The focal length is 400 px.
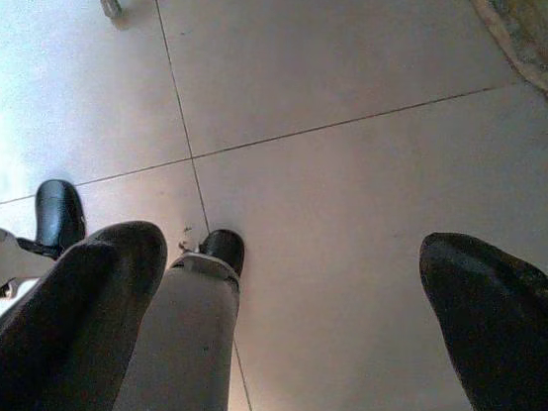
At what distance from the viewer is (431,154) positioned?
0.621 meters

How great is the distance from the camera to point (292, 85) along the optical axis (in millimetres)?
609

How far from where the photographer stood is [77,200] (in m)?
0.610

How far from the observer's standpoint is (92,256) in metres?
0.071

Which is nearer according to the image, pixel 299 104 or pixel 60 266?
pixel 60 266

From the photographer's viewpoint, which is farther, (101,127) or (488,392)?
(101,127)

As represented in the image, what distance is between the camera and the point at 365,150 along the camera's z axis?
617 millimetres

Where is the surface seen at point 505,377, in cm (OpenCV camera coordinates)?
(4.1, 3.0, 7.1)

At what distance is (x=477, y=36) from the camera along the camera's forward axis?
0.618 meters

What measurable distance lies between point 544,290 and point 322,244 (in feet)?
1.831

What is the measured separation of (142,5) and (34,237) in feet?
1.292

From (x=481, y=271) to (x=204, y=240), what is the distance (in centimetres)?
56.2

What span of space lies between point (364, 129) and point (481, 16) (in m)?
0.246

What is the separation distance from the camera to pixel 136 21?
0.603 metres

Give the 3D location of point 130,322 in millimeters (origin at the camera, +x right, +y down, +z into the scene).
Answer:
(-29, 24, 80)

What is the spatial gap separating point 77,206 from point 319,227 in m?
0.373

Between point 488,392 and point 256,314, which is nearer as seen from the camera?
point 488,392

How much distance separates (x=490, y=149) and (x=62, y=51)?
2.215ft

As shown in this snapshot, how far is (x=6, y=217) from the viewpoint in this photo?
0.614 meters

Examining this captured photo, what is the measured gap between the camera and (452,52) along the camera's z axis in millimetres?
617

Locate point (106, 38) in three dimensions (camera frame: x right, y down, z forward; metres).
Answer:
(-0.256, -0.255, 0.604)
